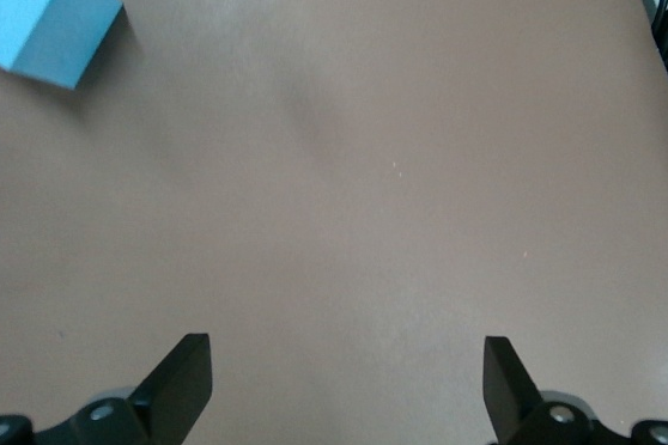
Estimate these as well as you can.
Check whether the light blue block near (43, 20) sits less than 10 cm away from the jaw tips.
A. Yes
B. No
B
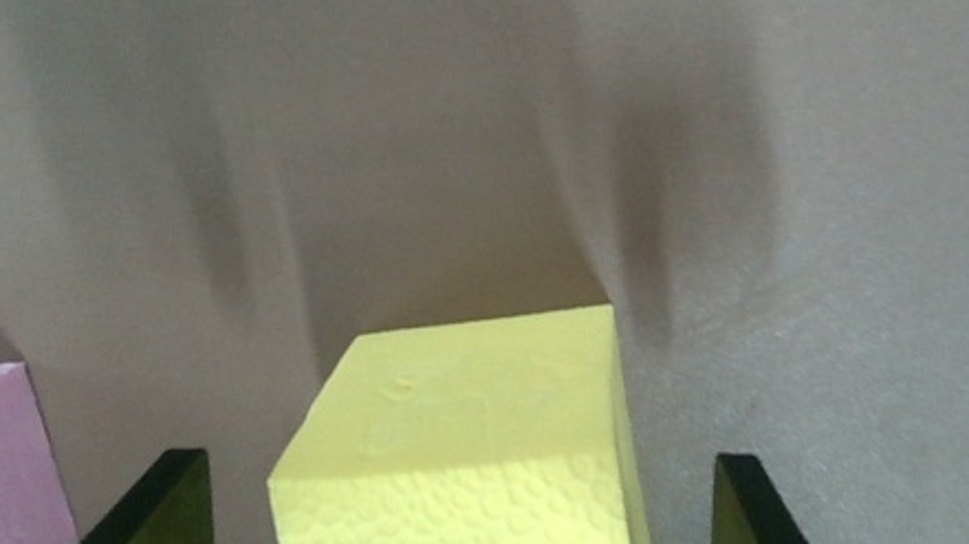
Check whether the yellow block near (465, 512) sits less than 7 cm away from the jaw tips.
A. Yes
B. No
A
